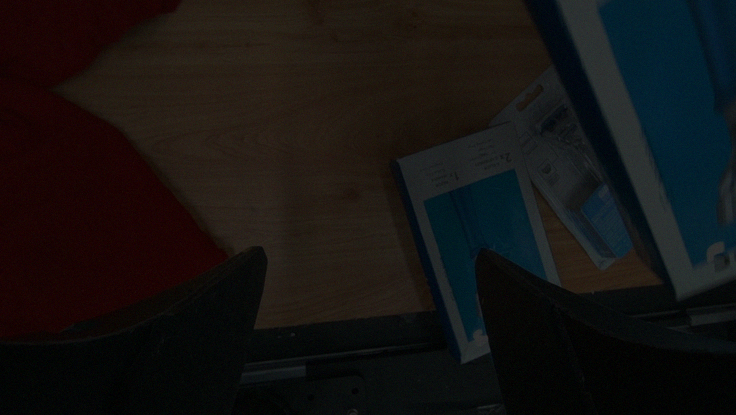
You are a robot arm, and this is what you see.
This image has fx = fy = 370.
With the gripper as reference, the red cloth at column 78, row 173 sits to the left.
